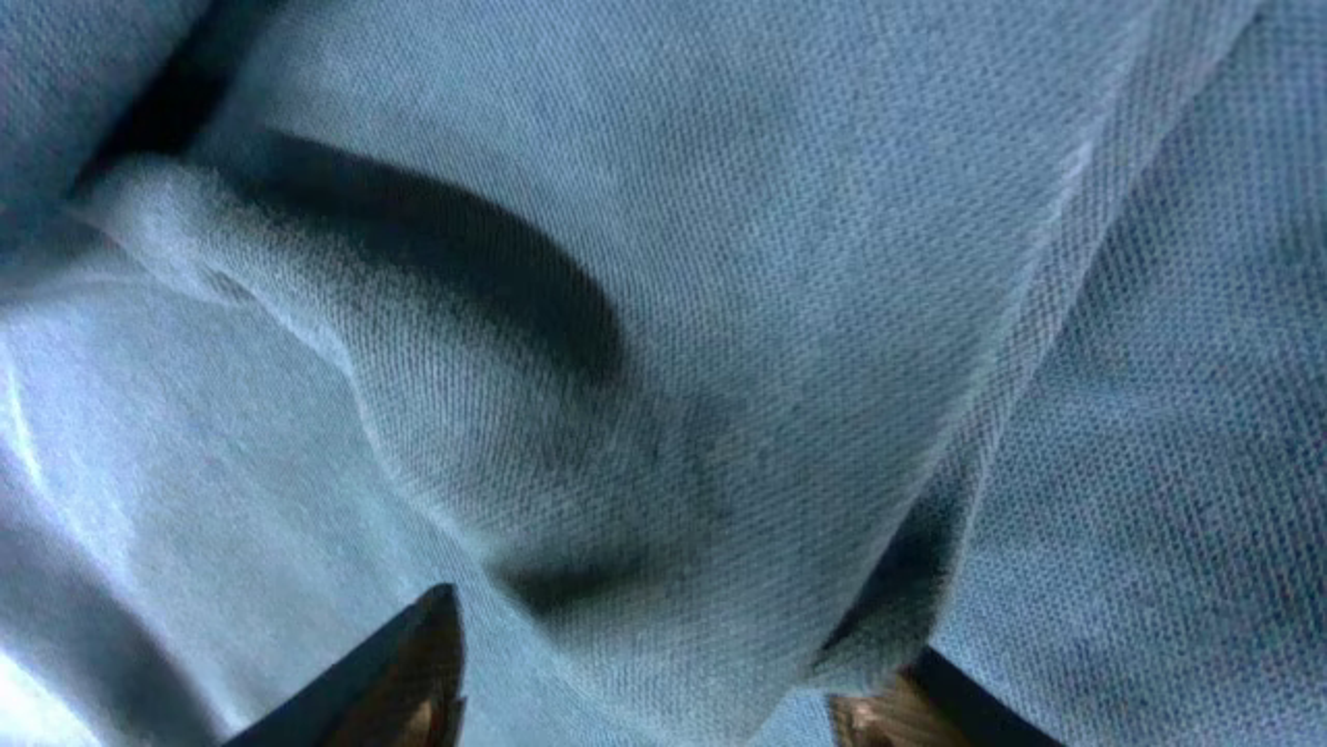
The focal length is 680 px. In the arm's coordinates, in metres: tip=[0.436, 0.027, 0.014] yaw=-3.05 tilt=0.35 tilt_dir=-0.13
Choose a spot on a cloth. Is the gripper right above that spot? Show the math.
Cloth: pixel (743, 330)
Where the gripper would land: (655, 618)
Gap right in the picture ≈ 0.008 m
Gap up in the picture ≈ 0.038 m
Picture right, in the arm's axes = (cos(yaw), sin(yaw)) = (cos(-3.05), sin(-3.05)) = (-0.996, -0.091)
Picture up, in the arm's axes = (-sin(yaw), cos(yaw)) = (0.091, -0.996)
Move = gap right * picture right + gap up * picture up = 0.008 * (-0.996, -0.091) + 0.038 * (0.091, -0.996) = (-0.005, -0.039) m
Goal = tip + move = (0.436, 0.027) + (-0.005, -0.039) = (0.431, -0.012) m
Length of the move = sqrt((-0.005)^2 + (-0.039)^2) = 0.039 m
Lined up (within 0.02 m)? 0.039 >= 0.02, so no
